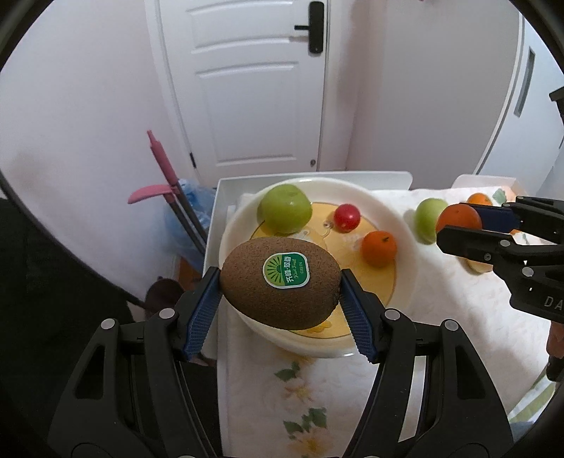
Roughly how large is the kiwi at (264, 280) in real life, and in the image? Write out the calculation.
True size ≈ 5.7 cm
Edge pixels: (219, 276), (339, 289)
Size in pixels = √((339 - 219)² + (289 - 276)²) = 121 px
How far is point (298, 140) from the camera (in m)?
1.169
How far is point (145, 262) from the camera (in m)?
0.722
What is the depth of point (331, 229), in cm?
24.5
